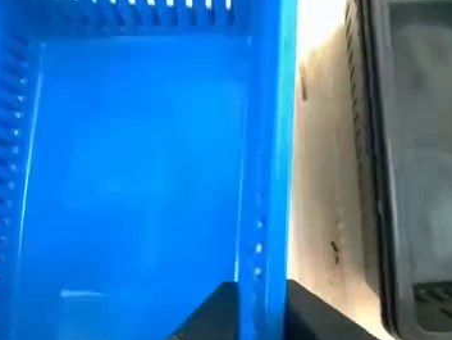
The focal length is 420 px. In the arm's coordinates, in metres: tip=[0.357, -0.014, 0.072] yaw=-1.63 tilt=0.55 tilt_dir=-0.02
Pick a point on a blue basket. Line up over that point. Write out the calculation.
Blue basket: pixel (72, 189)
Going straight down, the gripper lands at: (241, 302)
Offset right in the picture ≈ -0.072 m
Offset up in the picture ≈ 0.046 m
Picture right, in the arm's axes = (cos(yaw), sin(yaw)) = (cos(-1.63), sin(-1.63)) = (-0.059, -0.998)
Picture up, in the arm's axes = (-sin(yaw), cos(yaw)) = (0.998, -0.059)
Move = offset right × picture right + offset up × picture up = -0.072 × (-0.059, -0.998) + 0.046 × (0.998, -0.059) = (0.050, 0.069) m
Target = tip + move = (0.357, -0.014) + (0.050, 0.069) = (0.407, 0.055) m
Distance to move = √(0.050² + 0.069²) = 0.085 m
Lined up to begin with (within 0.02 m)? 0.085 ≥ 0.02, so no
